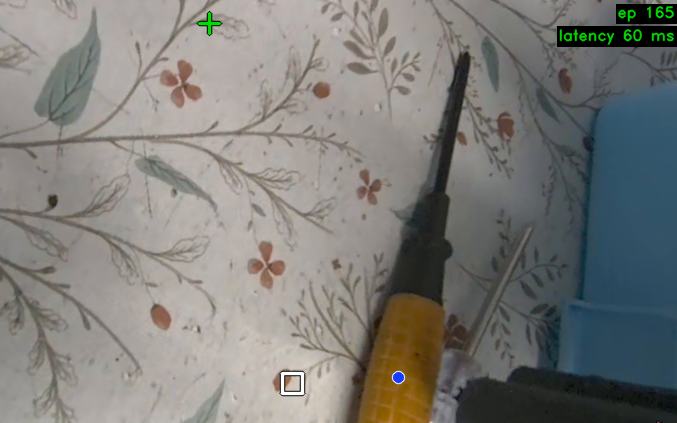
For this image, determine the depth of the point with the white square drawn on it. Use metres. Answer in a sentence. The point with the white square drawn on it sits about 0.194 m away.
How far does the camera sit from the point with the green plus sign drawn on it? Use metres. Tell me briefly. Around 0.185 m.
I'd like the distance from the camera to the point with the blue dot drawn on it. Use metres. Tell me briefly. Maybe 0.203 m.
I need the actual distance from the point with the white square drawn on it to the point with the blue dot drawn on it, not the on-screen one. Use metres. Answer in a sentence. That's roughly 0.035 m.
